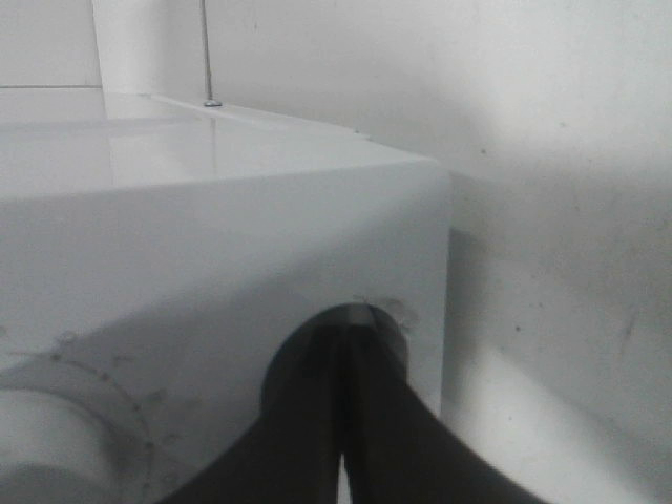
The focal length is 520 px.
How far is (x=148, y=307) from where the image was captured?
88 mm

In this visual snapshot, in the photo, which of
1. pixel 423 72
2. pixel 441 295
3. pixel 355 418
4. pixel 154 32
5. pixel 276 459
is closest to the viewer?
pixel 276 459

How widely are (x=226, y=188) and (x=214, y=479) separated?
1.80 inches

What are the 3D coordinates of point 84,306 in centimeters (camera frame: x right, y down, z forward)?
(-4.0, 1.2, 8.3)

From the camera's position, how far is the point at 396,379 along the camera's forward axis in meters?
0.094

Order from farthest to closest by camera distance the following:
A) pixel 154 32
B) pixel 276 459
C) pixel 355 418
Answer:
pixel 154 32 > pixel 355 418 > pixel 276 459

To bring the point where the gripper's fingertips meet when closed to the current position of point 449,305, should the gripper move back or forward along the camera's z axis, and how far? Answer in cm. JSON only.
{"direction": "forward", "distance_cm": 2.7}

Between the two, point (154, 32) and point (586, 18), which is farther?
point (154, 32)

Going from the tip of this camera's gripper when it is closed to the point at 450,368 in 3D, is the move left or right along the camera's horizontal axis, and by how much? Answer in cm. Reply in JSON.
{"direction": "right", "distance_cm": 3.3}

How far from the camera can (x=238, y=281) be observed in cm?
9.4

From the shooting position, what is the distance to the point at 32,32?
2.474 ft

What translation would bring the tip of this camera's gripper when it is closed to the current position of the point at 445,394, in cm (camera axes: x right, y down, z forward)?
(3.2, 1.6, 3.4)

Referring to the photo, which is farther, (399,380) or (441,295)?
(441,295)

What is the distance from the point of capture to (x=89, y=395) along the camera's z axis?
0.086 m

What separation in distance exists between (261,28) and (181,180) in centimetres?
18.3

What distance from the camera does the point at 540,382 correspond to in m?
0.121

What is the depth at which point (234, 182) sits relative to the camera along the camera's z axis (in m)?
0.090

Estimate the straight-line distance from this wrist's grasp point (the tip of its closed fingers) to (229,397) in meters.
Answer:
0.030

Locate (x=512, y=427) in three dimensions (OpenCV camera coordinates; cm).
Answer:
(4.4, 4.9, 13.1)

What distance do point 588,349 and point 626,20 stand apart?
2.47 inches

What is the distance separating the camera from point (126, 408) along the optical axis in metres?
0.089

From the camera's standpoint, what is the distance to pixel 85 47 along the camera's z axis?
0.790m

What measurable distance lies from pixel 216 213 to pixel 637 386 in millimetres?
84

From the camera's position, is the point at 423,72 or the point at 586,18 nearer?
the point at 586,18

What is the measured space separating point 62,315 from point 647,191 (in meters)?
0.099

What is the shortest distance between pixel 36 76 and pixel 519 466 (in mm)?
844

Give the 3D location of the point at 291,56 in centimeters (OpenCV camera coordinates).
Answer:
(-1.9, -7.5, 22.3)
